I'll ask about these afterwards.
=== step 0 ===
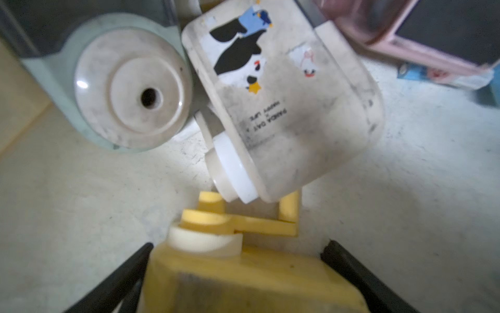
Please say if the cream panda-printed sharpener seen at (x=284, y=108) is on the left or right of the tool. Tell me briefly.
Right, judging by the image.

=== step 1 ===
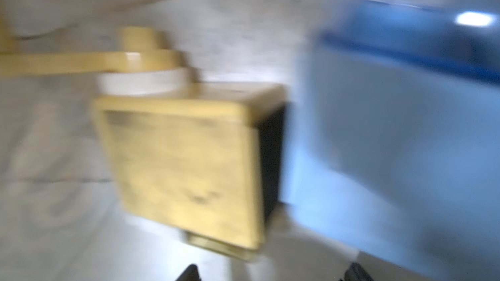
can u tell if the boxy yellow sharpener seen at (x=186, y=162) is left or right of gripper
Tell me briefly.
Left, no doubt.

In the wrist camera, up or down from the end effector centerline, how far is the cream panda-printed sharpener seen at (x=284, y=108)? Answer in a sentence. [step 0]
You need 0.072 meters up.

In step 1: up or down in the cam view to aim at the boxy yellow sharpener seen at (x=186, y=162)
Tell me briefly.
Up from the camera's view.

